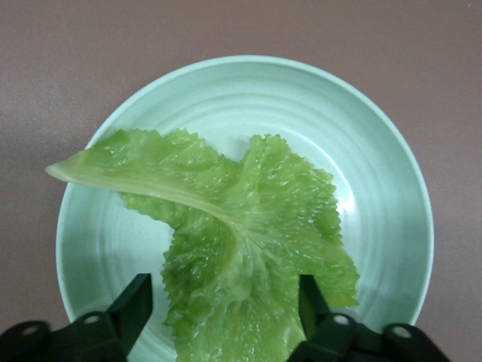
Expressed in the hand's own frame, the displacement to the plate near (228, 99) is 0.2 cm to the right, 10.9 cm up and 0.9 cm forward.
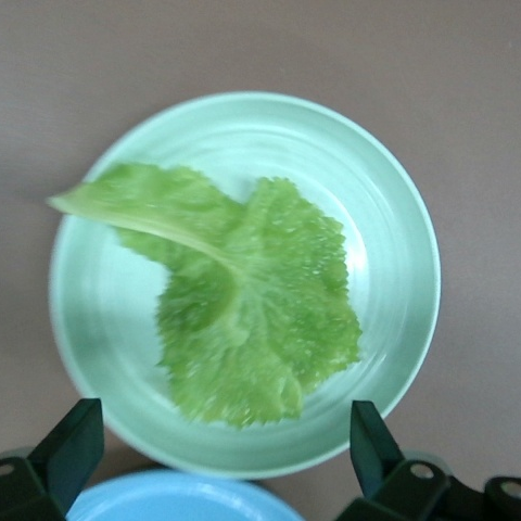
Expressed in the hand's own frame, the displacement to the lettuce near (257, 322) is 1.3 cm to the right, 2.8 cm up and 5.5 cm forward.
